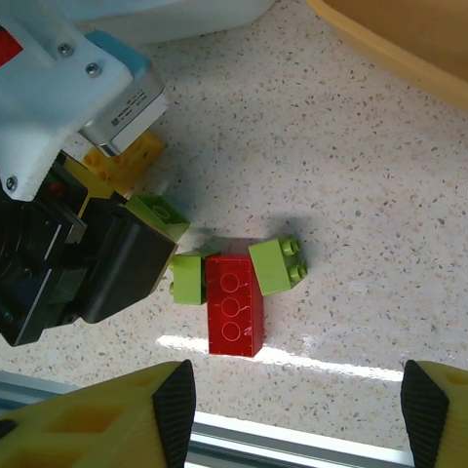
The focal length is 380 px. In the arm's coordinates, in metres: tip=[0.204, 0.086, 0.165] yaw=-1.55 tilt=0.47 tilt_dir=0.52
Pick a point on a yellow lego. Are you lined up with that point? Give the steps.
Yellow lego: pixel (120, 171)
Going straight down, the gripper lands at: (354, 279)
Offset right in the picture: about -0.157 m
Offset up in the picture: about 0.073 m
Picture right, in the arm's axes = (cos(yaw), sin(yaw)) = (cos(-1.55), sin(-1.55)) = (0.021, -1.000)
Picture up, in the arm's axes = (-sin(yaw), cos(yaw)) = (1.000, 0.021)
Move = offset right * picture right + offset up * picture up = -0.157 * (0.021, -1.000) + 0.073 * (1.000, 0.021) = (0.070, 0.159) m
New position = tip + move = (0.204, 0.086) + (0.070, 0.159) = (0.274, 0.245) m
Distance to move = sqrt(0.070^2 + 0.159^2) = 0.174 m
Lined up (within 0.02 m)? 0.174 >= 0.02, so no
